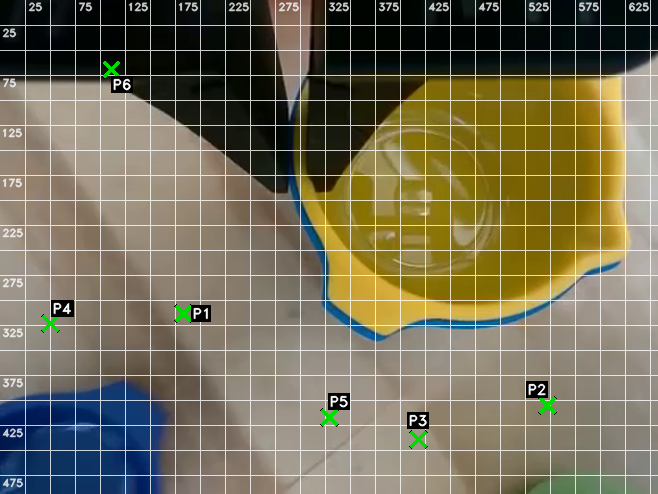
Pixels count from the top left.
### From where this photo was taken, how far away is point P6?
Roughly 3.5 cm from the viewpoint.

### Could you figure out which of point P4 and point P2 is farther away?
Point P2.

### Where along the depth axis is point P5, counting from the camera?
It's about 13.9 cm away.

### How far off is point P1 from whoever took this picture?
13.5 cm.

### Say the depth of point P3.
About 14.3 cm.

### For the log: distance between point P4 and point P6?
Straight line: 11.8 cm.

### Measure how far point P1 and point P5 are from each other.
Somewhere around 5.6 cm.

